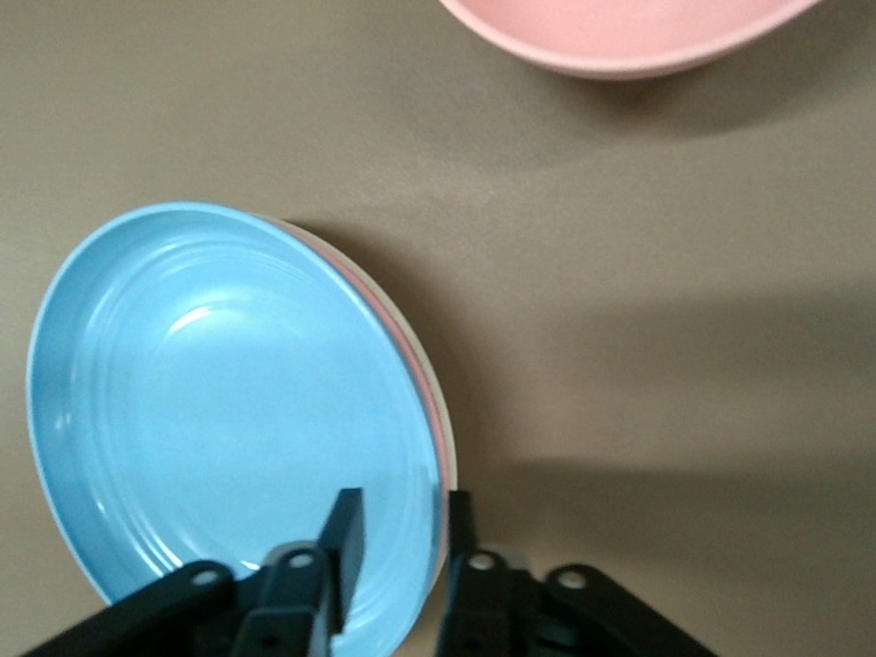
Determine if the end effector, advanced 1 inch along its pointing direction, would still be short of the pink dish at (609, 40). no
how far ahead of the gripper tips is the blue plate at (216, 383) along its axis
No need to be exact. Around 3 inches to go.
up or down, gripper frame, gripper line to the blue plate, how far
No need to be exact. Moving 1 inch up aligns it.
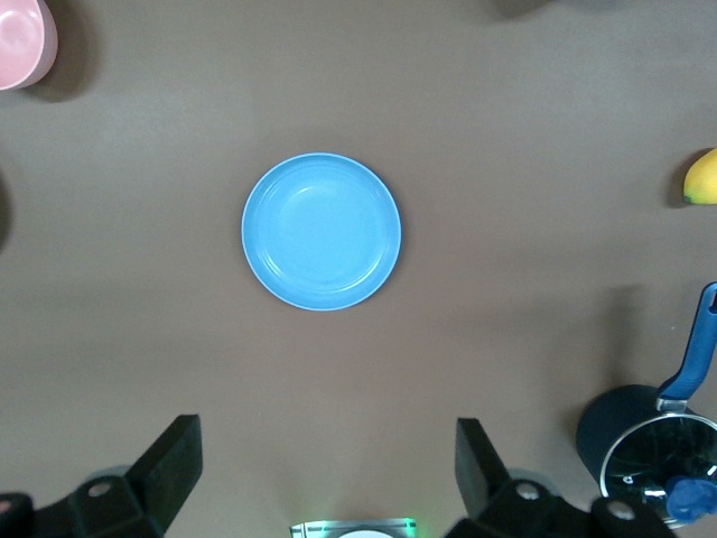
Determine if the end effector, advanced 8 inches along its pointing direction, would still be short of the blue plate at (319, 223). yes
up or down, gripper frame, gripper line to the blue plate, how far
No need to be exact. Moving 3 inches up aligns it.
